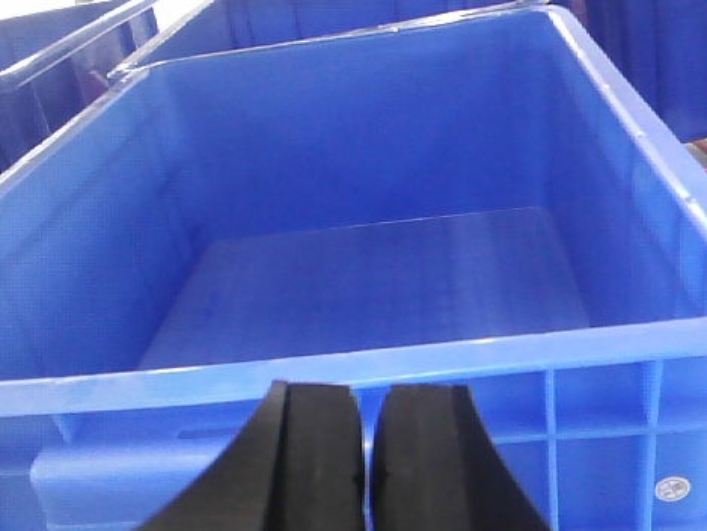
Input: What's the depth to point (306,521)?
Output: I'd say 8.5 cm.
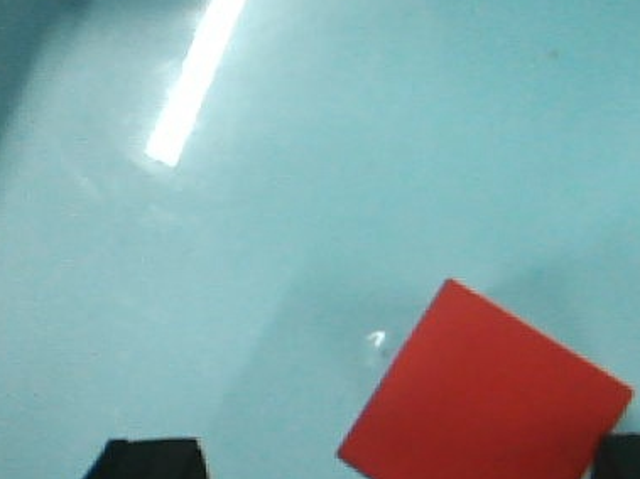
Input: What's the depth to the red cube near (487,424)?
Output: I'd say 13.2 cm.
